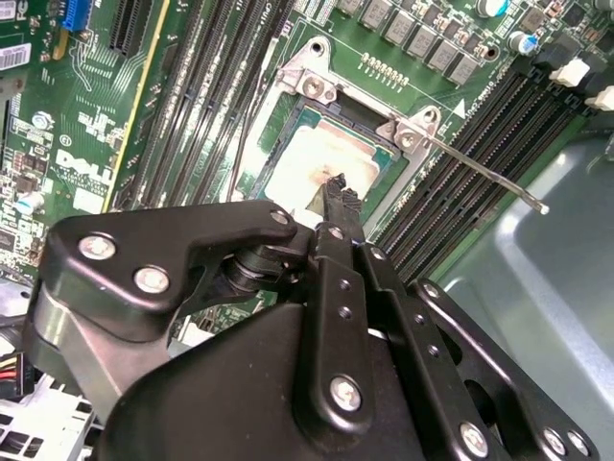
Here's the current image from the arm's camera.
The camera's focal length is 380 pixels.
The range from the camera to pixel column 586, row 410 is 4.8 inches.
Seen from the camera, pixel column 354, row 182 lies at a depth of 6.8 inches.
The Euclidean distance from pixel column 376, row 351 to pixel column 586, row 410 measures 3.5 inches.
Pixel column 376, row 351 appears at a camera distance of 3.5 inches.
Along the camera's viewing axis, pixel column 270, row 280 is 4.4 inches out.
